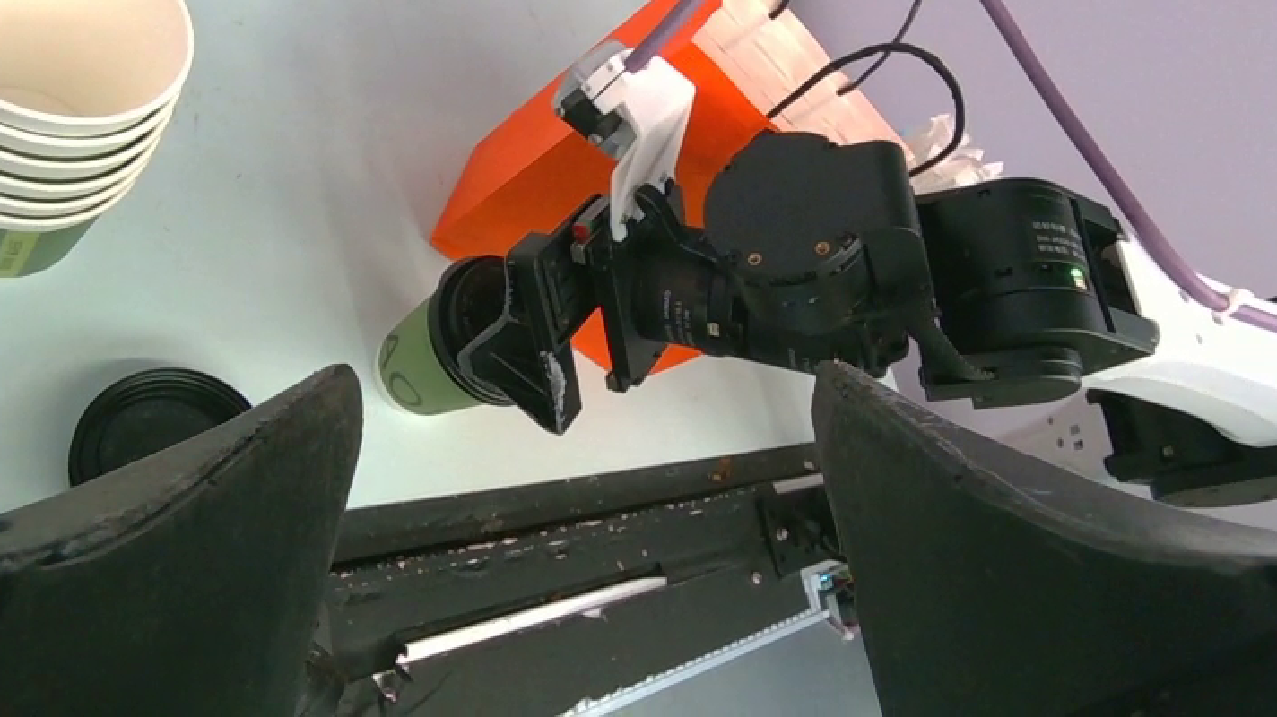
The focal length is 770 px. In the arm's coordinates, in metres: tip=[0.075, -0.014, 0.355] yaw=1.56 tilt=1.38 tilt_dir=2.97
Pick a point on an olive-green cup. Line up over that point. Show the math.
Olive-green cup: pixel (429, 386)
Going straight down, the gripper lands at: (154, 551)
Gap right in the picture ≈ 0.117 m
Gap up in the picture ≈ 0.099 m
Picture right, in the arm's axes = (cos(yaw), sin(yaw)) = (cos(1.56), sin(1.56)) = (0.011, 1.000)
Picture up, in the arm's axes = (-sin(yaw), cos(yaw)) = (-1.000, 0.011)
Move = gap right * picture right + gap up * picture up = 0.117 * (0.011, 1.000) + 0.099 * (-1.000, 0.011) = (-0.098, 0.118) m
Goal = tip + move = (0.075, -0.014) + (-0.098, 0.118) = (-0.023, 0.104) m
Length of the move = sqrt((-0.098)^2 + 0.118^2) = 0.153 m
Lined up already (within 0.02 m)? 0.153 >= 0.02, so no
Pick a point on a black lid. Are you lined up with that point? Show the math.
Black lid: pixel (164, 404)
Going straight down, the gripper lands at: (154, 551)
Gap right in the picture ≈ -0.015 m
Gap up in the picture ≈ 0.073 m
Picture right, in the arm's axes = (cos(yaw), sin(yaw)) = (cos(1.56), sin(1.56)) = (0.011, 1.000)
Picture up, in the arm's axes = (-sin(yaw), cos(yaw)) = (-1.000, 0.011)
Move = gap right * picture right + gap up * picture up = -0.015 * (0.011, 1.000) + 0.073 * (-1.000, 0.011) = (-0.073, -0.014) m
Goal = tip + move = (0.075, -0.014) + (-0.073, -0.014) = (0.002, -0.028) m
Length of the move = sqrt((-0.073)^2 + (-0.014)^2) = 0.074 m
Lined up (within 0.02 m)? 0.074 >= 0.02, so no
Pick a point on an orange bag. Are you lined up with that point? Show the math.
Orange bag: pixel (535, 171)
Going straight down, the gripper lands at: (154, 551)
Gap right in the picture ≈ 0.142 m
Gap up in the picture ≈ 0.228 m
Picture right, in the arm's axes = (cos(yaw), sin(yaw)) = (cos(1.56), sin(1.56)) = (0.011, 1.000)
Picture up, in the arm's axes = (-sin(yaw), cos(yaw)) = (-1.000, 0.011)
Move = gap right * picture right + gap up * picture up = 0.142 * (0.011, 1.000) + 0.228 * (-1.000, 0.011) = (-0.226, 0.145) m
Goal = tip + move = (0.075, -0.014) + (-0.226, 0.145) = (-0.151, 0.131) m
Length of the move = sqrt((-0.226)^2 + 0.145^2) = 0.269 m
Lined up (within 0.02 m)? 0.269 >= 0.02, so no
